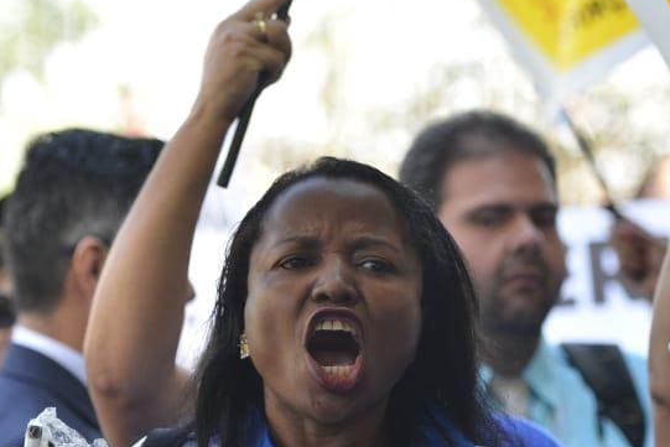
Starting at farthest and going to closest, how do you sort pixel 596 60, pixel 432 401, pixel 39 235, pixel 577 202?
1. pixel 577 202
2. pixel 596 60
3. pixel 39 235
4. pixel 432 401

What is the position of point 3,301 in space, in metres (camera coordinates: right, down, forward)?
(-1.05, 0.25, 5.75)

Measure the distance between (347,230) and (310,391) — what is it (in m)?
0.30

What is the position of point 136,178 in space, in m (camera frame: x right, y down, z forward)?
(-0.48, -0.11, 4.44)

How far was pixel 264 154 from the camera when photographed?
61.5ft

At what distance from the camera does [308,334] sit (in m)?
2.95

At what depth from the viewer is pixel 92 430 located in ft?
13.9

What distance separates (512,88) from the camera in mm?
17866

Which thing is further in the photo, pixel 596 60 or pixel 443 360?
pixel 596 60

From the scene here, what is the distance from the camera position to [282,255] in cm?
303

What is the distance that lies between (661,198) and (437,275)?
3.82m

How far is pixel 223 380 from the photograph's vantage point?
3165 mm

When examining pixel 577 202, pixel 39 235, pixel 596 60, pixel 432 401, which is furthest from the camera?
pixel 577 202

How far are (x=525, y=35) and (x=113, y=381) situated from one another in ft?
7.53

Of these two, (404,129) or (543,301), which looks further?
(404,129)

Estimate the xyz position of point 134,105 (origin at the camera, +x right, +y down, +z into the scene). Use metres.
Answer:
(-1.29, -0.75, 11.70)

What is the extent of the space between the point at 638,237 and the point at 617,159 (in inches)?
496

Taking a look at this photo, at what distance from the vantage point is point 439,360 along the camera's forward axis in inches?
126

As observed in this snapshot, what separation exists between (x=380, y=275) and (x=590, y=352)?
176 cm

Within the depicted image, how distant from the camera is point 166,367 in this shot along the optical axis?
3.47m

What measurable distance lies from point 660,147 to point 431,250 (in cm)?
1476

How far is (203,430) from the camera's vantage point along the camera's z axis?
3.08m

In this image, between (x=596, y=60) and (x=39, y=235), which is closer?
(x=39, y=235)
